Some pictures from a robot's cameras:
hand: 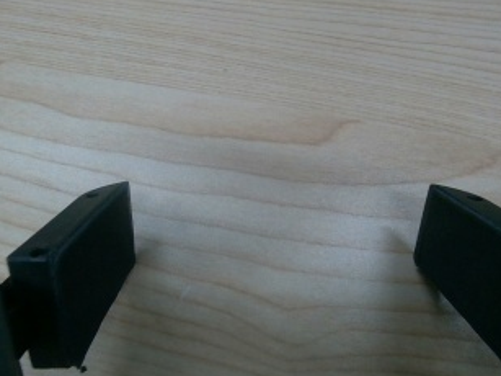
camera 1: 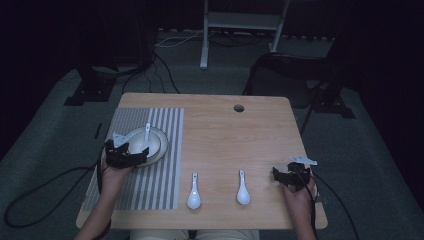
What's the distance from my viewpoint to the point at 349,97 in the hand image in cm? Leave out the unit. 12.8
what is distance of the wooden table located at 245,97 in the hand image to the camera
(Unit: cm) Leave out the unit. 12.7
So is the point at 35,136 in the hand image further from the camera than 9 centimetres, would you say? yes
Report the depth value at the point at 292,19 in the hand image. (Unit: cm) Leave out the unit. 14.7
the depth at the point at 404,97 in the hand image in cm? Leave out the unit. 12.8
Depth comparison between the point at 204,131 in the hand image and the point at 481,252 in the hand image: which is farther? point at 204,131 in the hand image
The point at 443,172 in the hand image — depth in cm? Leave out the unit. 11.4
